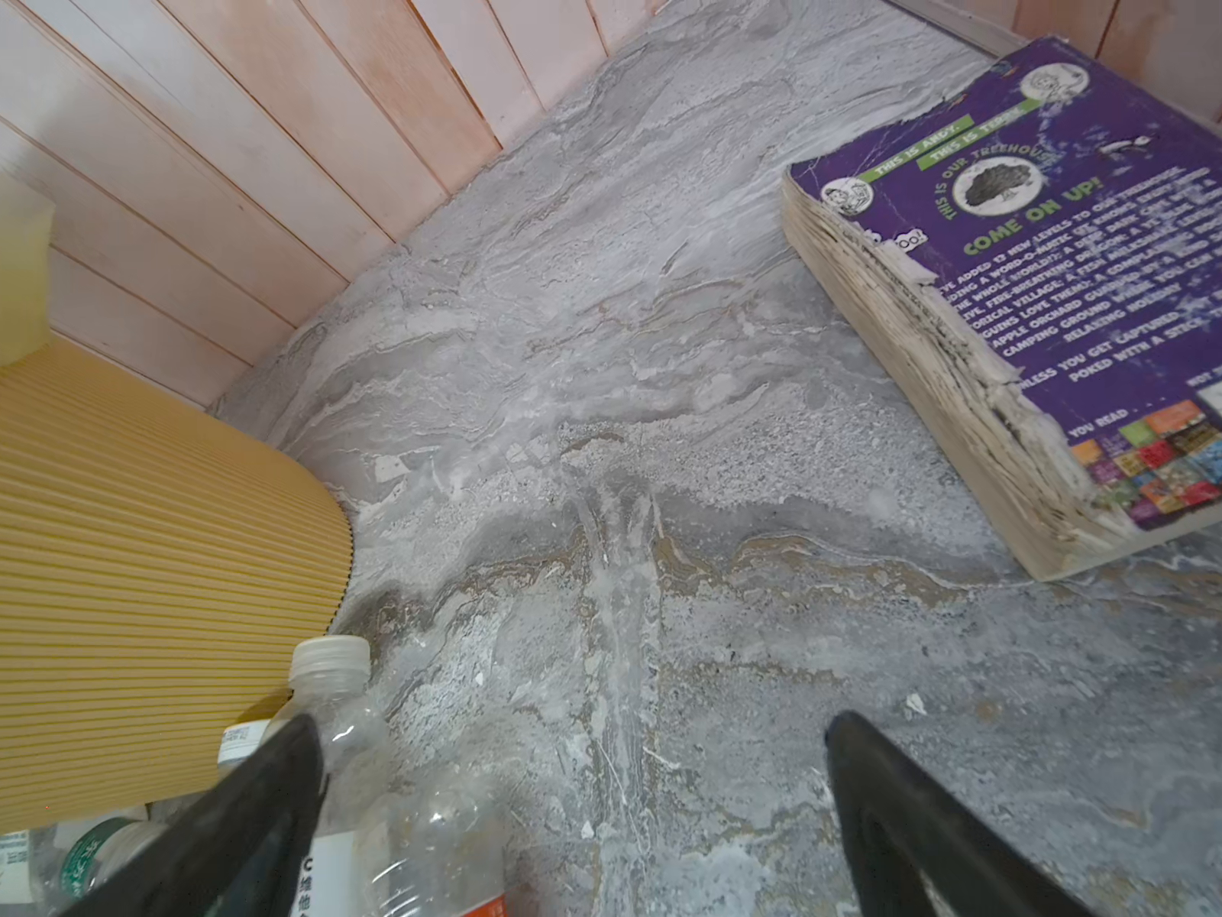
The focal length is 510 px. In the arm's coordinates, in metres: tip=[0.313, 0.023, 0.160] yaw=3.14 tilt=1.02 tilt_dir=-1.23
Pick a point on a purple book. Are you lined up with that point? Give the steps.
Purple book: at (1113, 262)
Spot straight below the gripper: (741, 728)
Offset right in the picture ≈ 0.160 m
Offset up in the picture ≈ 0.139 m
Picture right, in the arm's axes = (cos(yaw), sin(yaw)) = (cos(3.14), sin(3.14)) = (-1.000, 0.002)
Picture up, in the arm's axes = (-sin(yaw), cos(yaw)) = (-0.002, -1.000)
Move = offset right × picture right + offset up × picture up = 0.160 × (-1.000, 0.002) + 0.139 × (-0.002, -1.000) = (-0.160, -0.139) m
Goal = tip + move = (0.313, 0.023) + (-0.160, -0.139) = (0.153, -0.116) m
Distance to move = √((-0.160)² + (-0.139)²) = 0.212 m
Lined up (within 0.02 m)? 0.212 ≥ 0.02, so no
